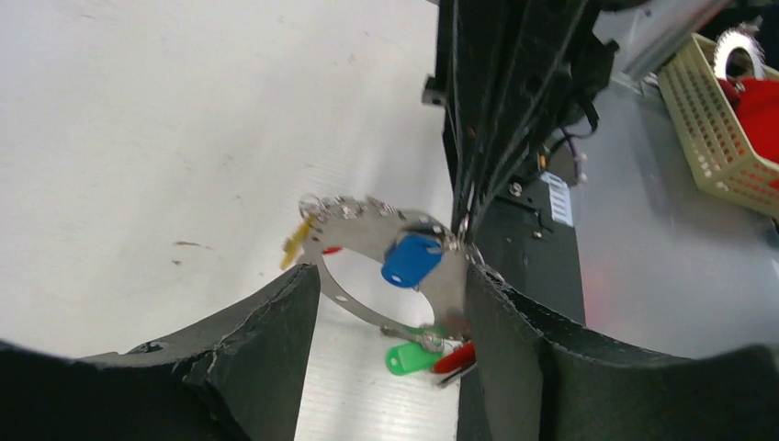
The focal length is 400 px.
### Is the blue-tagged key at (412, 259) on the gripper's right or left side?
Right.

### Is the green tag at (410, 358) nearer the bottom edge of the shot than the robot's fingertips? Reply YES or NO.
YES.

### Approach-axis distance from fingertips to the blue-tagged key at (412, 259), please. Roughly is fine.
4 cm.

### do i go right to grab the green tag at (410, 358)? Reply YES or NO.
YES.

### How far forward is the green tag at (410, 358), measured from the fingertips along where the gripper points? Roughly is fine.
4 cm.

